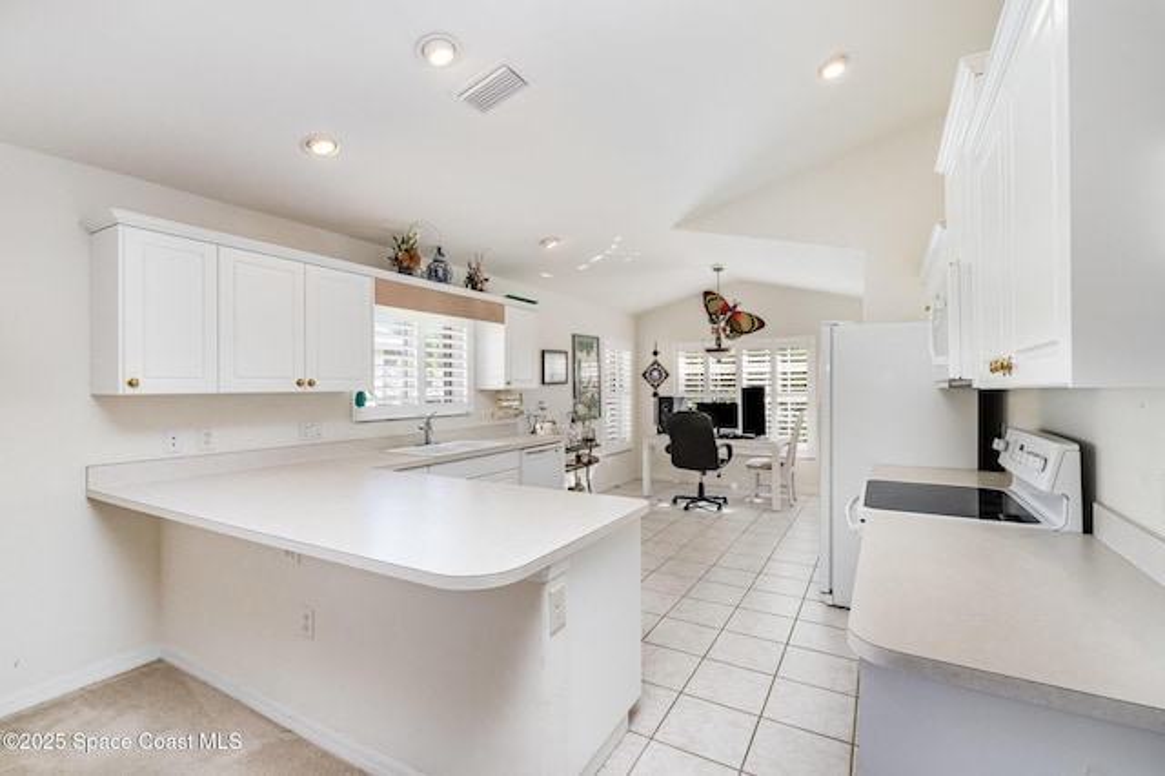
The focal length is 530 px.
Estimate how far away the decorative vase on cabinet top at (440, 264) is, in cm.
374.6
